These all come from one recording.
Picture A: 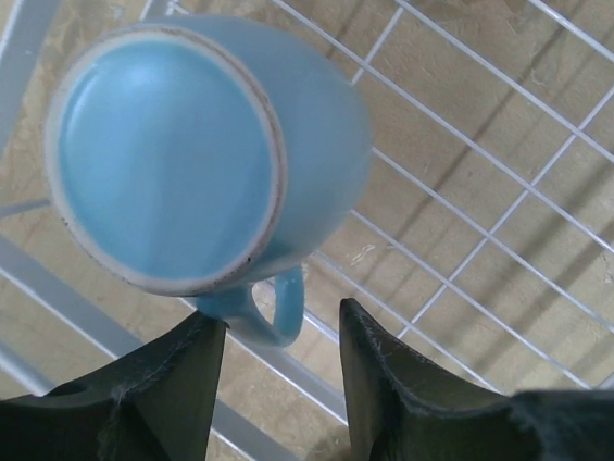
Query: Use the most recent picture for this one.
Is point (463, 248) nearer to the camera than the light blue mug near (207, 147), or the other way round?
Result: Pretty sure it's the light blue mug near (207, 147).
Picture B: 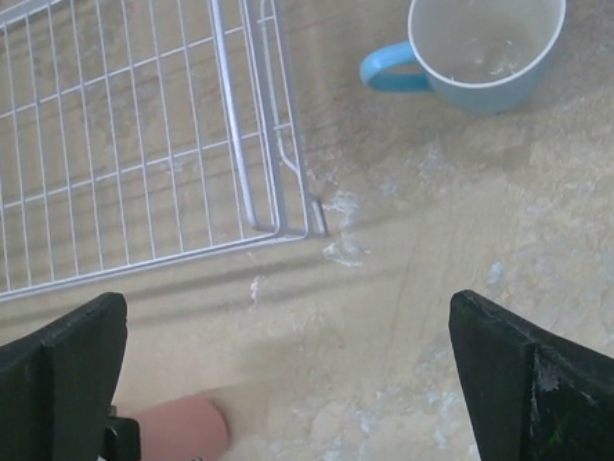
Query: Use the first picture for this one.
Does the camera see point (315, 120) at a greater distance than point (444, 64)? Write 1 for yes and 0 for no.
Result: 0
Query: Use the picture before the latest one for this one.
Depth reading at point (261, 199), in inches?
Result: It's 3.8 inches away.
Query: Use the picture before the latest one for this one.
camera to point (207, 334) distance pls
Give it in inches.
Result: Estimated at 4.6 inches.
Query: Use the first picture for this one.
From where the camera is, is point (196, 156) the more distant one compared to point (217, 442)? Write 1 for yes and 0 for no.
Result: 0
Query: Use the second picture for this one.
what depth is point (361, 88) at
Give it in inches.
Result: About 17.0 inches from the camera.
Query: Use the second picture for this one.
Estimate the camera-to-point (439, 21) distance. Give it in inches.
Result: Close to 13.6 inches.
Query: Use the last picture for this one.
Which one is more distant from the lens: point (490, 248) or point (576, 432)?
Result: That would be point (490, 248).
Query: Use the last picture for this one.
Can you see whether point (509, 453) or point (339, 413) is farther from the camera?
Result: My answer is point (339, 413).
